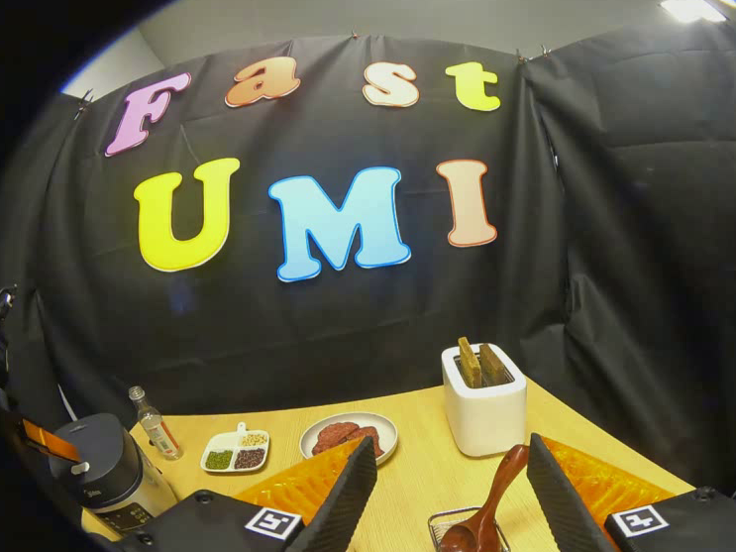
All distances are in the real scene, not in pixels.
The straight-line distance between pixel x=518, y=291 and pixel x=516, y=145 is 0.62 m.
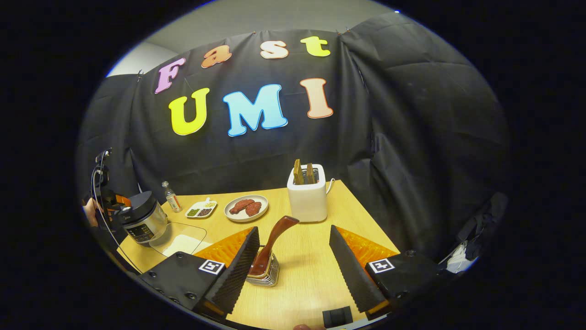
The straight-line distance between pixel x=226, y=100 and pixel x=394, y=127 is 1.04 m.
